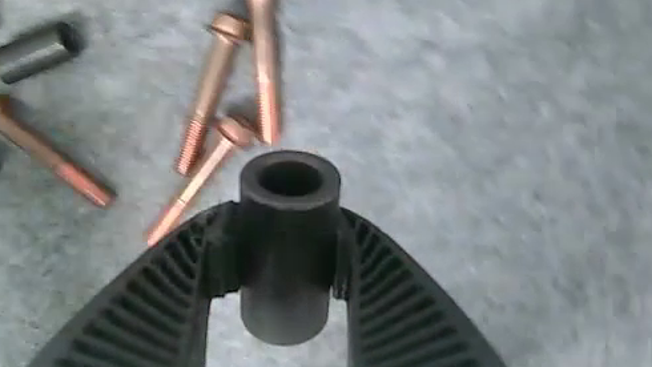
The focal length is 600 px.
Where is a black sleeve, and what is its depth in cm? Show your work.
Pixel: (288, 286)
Opposite edges: (289, 345), (292, 151)
Size in the image = sqrt((292 - 289)**2 + (345 - 151)**2) = 194 px
Physical size ~ 4.2 cm
Depth = focal length * physical size / size in the image = 600 * 4.2 / 194 = 13.0 cm
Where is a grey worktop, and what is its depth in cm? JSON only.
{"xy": [546, 7], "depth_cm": 25.1}
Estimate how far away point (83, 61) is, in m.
0.274
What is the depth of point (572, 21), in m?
0.251
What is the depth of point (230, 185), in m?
0.275
